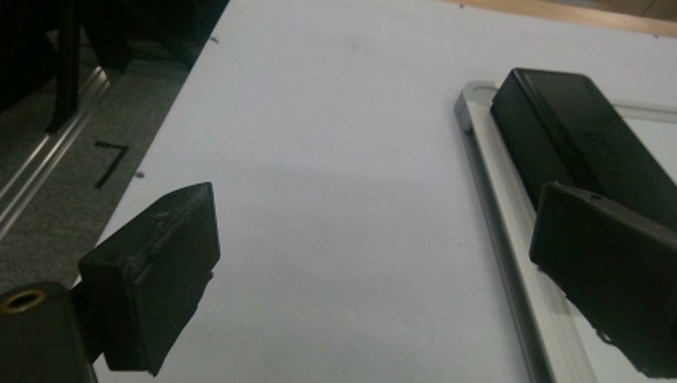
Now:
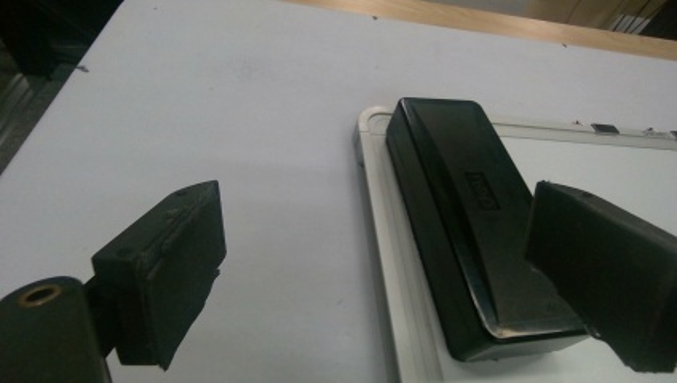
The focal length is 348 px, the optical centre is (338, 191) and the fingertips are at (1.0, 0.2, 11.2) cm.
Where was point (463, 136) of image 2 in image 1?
[578, 102]
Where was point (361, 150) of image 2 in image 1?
[469, 118]
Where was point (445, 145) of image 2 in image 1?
[561, 109]
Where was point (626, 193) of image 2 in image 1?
out of view
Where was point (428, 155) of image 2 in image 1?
[546, 116]
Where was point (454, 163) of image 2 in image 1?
[571, 124]
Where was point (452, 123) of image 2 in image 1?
[565, 91]
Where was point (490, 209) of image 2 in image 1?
[613, 165]
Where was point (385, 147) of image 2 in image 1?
[491, 115]
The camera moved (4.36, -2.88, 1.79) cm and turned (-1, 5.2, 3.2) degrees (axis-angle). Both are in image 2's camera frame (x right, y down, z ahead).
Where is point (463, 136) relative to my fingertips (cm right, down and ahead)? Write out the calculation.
In image 1: (578, 102)
Lens distortion: small
Without the rotation = (578, 102) rotated by (1, -5.2, -3.2) degrees = (530, 89)
Disparity in x = 530 - 463 = 67 px
Pixels from centre = 530 - 338 = 192 px
Depth = (focal length × move right - pixels from centre × move ahead) / disparity = (348 × 4.36 - 192 × 1.79) / 67 = (1517.28 - 343.68) / 67 = 1173.6 / 67 = 17.5 cm
Right of the camera = (x - centre x) × depth / focal length = (463 - 338) × 17.5 / 348 = 6.3 cm
Down from the camera = (y - centre y) × depth / focal length = (136 - 191) × 17.5 / 348 = -2.8 cm
From the fingertips = (right, down, depth) - fingertips = (6.3, -2.8, 17.5) - (1.0, 0.2, 11.2) = (5.3, -3.0, 6.3) cm
Between the fingers? no
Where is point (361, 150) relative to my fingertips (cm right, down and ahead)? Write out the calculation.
In image 1: (469, 118)
Lens distortion: small
Without the rotation = (469, 118) rotated by (1, -5.2, -3.2) degrees = (430, 108)
Disparity in x = 430 - 361 = 69 px
Pixels from centre = 430 - 338 = 92 px
Depth = (focal length × move right - pixels from centre × move ahead) / disparity = (348 × 4.36 - 92 × 1.79) / 69 = (1517.28 - 164.68) / 69 = 1352.6 / 69 = 19.6 cm
Right of the camera = (x - centre x) × depth / focal length = (361 - 338) × 19.6 / 348 = 1.3 cm
Down from the camera = (y - centre y) × depth / focal length = (150 - 191) × 19.6 / 348 = -2.3 cm
From the fingertips = (right, down, depth) - fingertips = (1.3, -2.3, 19.6) - (1.0, 0.2, 11.2) = (0.3, -2.5, 8.4) cm
Between the fingers? no
